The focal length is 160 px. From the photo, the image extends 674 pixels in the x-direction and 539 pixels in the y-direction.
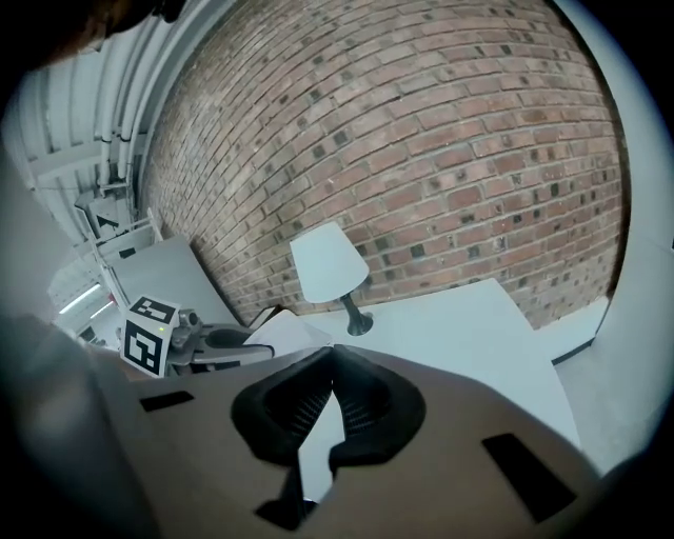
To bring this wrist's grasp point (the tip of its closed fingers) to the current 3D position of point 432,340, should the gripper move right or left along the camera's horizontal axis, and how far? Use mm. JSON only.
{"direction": "right", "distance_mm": 266}

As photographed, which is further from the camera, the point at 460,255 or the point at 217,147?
the point at 217,147

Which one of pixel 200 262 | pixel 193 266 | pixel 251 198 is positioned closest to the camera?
pixel 251 198

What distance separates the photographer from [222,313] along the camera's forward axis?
933 millimetres

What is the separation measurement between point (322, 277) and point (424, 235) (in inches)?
13.18

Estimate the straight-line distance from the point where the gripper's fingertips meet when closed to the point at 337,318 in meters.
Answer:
0.57

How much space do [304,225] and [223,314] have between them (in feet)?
2.90

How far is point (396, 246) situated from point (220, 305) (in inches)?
44.07

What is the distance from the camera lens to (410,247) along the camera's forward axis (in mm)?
481

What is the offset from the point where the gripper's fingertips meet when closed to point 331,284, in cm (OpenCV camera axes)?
(-0.2, -0.8, 28.8)

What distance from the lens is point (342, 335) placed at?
1.792 ft

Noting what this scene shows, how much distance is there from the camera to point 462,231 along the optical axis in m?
0.40

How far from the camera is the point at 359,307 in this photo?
2.131 ft

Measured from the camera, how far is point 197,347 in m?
0.15

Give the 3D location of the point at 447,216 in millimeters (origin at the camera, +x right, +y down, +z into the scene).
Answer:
(328, -148, 399)

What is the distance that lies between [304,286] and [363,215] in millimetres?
284

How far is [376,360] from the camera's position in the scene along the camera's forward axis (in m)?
0.08

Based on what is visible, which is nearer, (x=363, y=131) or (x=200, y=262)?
(x=363, y=131)

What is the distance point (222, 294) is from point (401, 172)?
1.30 m

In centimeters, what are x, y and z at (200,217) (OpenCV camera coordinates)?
(-80.3, -29.6, 76.6)

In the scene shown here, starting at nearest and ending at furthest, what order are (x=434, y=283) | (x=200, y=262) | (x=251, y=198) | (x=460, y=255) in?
(x=460, y=255) < (x=434, y=283) < (x=251, y=198) < (x=200, y=262)

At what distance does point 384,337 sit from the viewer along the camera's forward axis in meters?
0.45

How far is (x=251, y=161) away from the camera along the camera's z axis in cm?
51.6

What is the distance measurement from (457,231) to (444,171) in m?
0.18

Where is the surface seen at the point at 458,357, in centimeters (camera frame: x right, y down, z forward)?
(28.6, 21.0, 28.5)

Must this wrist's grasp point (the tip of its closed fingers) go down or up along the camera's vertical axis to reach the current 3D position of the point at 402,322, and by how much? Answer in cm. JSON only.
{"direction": "down", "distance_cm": 12.5}

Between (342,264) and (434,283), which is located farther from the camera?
(434,283)
